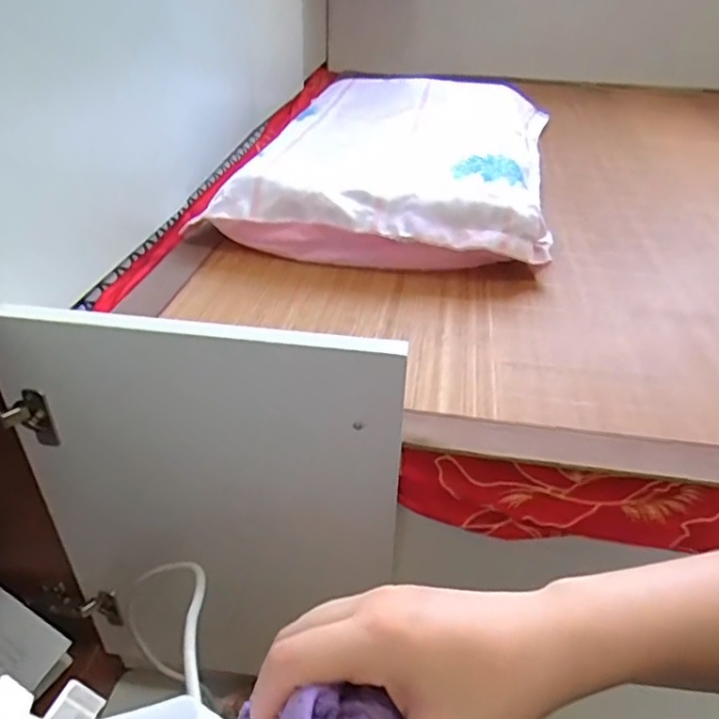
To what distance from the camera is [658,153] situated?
106.4 centimetres

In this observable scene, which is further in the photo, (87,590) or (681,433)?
(87,590)

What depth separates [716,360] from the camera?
1.950 feet

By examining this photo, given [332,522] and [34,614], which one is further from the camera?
[34,614]

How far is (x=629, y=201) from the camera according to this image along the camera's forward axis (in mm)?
956

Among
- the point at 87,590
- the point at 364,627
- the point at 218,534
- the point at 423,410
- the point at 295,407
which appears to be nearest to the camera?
the point at 364,627

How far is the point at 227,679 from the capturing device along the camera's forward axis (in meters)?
0.734

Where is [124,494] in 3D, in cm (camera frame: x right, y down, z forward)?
(-21.8, 12.5, 55.9)

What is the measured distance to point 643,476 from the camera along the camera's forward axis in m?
0.470

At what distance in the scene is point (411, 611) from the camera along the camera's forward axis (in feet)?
0.834

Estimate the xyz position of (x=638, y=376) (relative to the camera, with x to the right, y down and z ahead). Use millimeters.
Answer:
(260, 16, 562)

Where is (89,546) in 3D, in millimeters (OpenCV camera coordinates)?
(-265, 183, 591)

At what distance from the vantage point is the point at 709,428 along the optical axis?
0.501m

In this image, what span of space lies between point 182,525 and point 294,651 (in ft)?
1.215

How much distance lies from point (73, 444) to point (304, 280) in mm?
305

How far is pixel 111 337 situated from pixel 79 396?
0.077 m

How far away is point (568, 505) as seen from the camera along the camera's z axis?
1.618 ft

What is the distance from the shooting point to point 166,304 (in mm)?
664

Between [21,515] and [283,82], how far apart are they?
0.859 m

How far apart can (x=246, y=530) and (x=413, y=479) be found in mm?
179

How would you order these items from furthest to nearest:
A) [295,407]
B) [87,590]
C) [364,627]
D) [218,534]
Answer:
[87,590] → [218,534] → [295,407] → [364,627]

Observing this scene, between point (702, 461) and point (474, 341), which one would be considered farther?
point (474, 341)

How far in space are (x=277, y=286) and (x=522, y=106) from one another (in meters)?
0.711
